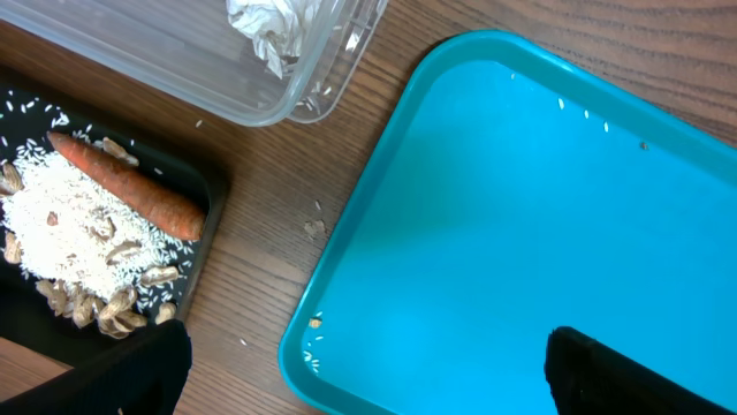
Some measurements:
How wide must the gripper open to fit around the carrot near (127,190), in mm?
24 millimeters.
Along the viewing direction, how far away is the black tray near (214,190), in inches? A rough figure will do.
10 inches.
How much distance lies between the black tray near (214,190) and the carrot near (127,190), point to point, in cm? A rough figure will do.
6 centimeters.
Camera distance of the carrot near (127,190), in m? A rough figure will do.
0.25 meters.
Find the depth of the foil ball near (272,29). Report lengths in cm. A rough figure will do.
20 centimeters.
